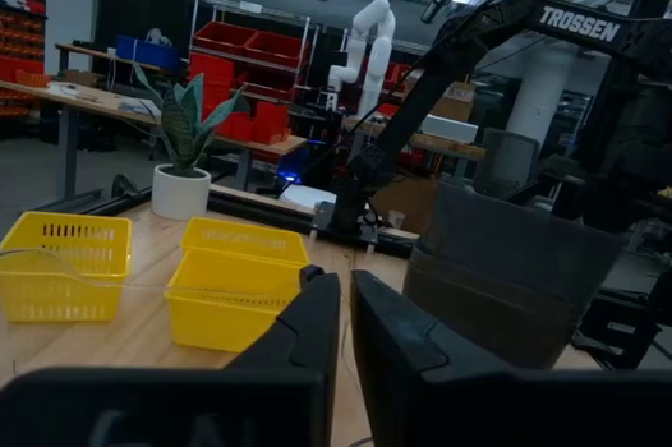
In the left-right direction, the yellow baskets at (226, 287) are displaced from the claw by 11.7 cm to the left.
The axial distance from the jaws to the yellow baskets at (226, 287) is 34.7 cm.
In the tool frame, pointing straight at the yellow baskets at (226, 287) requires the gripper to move down.
